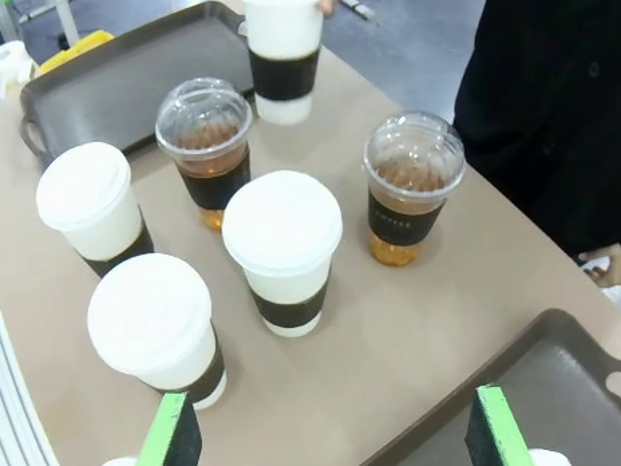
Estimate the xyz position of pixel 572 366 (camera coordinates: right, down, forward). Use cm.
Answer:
(27.5, 13.8, 44.6)

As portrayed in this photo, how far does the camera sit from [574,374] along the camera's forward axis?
1.445 ft

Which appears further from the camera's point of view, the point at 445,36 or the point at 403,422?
the point at 445,36

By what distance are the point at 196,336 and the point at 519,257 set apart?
387 mm

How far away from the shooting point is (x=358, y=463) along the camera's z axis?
40.4 cm

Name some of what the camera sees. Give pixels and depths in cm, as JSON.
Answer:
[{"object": "held cup", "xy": [283, 40], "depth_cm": 45.1}, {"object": "desk", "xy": [420, 320], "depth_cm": 48.4}, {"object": "dome-lidded cups", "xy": [208, 133], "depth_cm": 42.4}]

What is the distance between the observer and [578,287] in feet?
1.651

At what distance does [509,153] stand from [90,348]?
564 mm

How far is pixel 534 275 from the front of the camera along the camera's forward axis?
0.512 metres

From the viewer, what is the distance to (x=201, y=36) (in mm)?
781

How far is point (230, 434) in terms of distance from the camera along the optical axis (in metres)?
0.421

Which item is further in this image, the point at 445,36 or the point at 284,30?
the point at 445,36

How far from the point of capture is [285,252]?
0.341 metres

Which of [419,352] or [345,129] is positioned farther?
[345,129]

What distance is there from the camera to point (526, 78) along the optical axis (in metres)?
0.524

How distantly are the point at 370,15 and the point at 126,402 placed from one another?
7.876 feet

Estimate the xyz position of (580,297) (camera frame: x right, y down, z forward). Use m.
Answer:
(0.309, 0.071, 0.495)

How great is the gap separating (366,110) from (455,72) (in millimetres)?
1710
